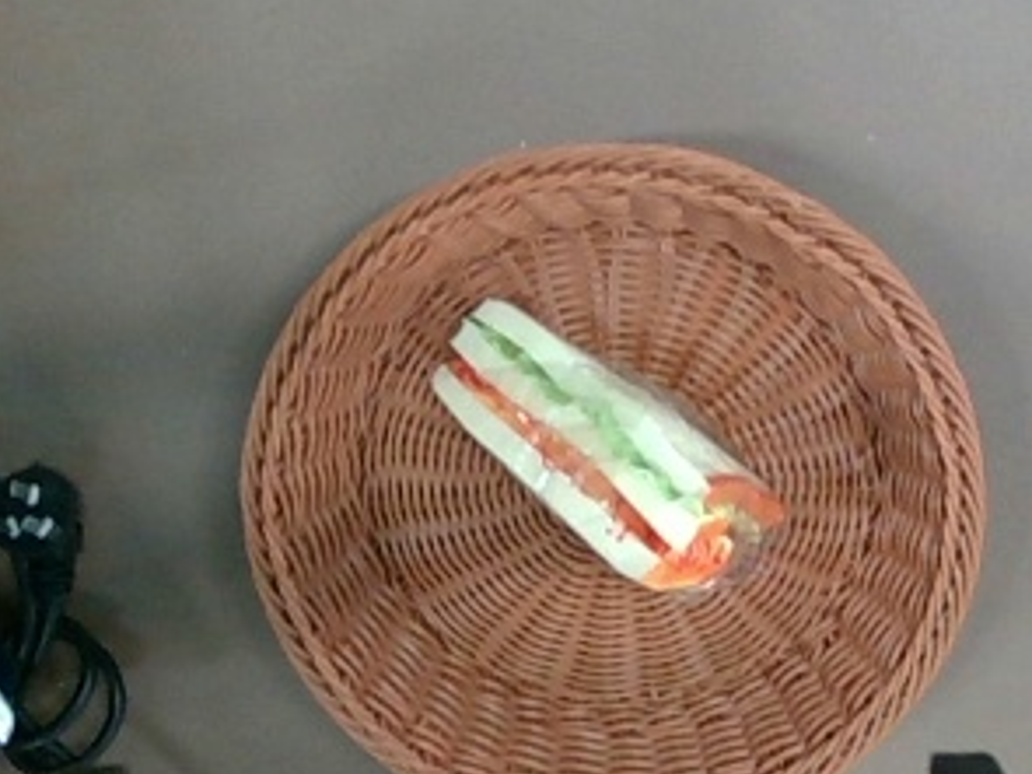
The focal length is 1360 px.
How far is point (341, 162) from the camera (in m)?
0.556
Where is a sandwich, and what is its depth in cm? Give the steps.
Pixel: (596, 446)
Endpoints: (546, 504), (646, 392)
Size in pixels = sqrt((646 - 546)**2 + (504 - 392)**2) = 150 px
Actual size ~ 5.4 cm
Distance from the camera = focal length * actual size / size in pixels = 1360 * 5.4 / 150 = 49.0 cm
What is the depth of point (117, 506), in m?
0.590
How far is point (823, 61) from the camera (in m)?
0.547
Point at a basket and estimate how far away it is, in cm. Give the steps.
Pixel: (390, 660)
Endpoints: (243, 492), (984, 492)
Size in pixels = 984 - 243 = 741 px
Actual size ~ 29.3 cm
Distance from the camera = focal length * actual size / size in pixels = 1360 * 29.3 / 741 = 53.8 cm
